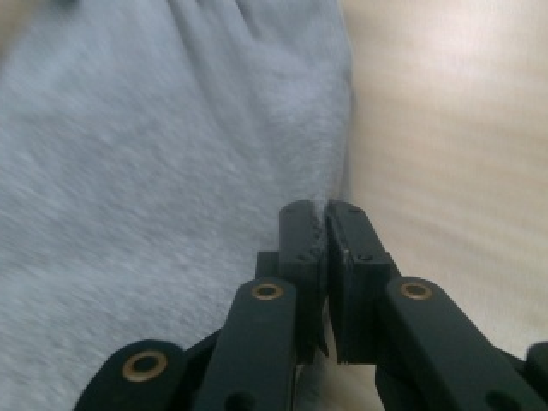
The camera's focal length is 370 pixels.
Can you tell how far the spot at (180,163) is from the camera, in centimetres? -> 17.2 centimetres.
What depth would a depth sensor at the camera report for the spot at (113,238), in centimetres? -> 16.0 centimetres.
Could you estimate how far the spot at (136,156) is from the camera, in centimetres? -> 18.0 centimetres.
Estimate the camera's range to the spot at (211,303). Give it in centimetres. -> 11.9 centimetres.
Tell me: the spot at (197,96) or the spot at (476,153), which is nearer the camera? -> The spot at (476,153).
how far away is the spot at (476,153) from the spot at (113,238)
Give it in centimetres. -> 15.3 centimetres.
